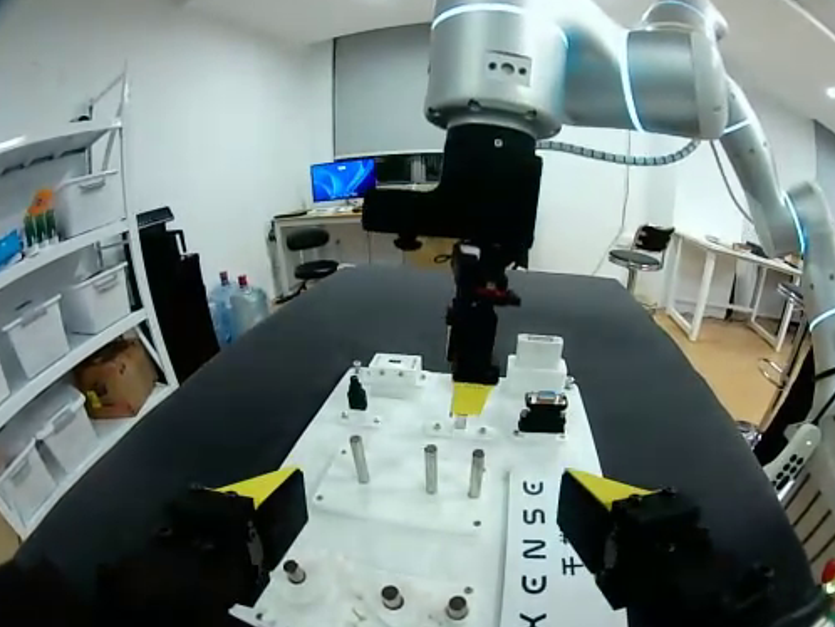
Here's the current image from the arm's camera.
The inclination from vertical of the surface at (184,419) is 90°.
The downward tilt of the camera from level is 21°.
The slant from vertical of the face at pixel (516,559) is 86°.
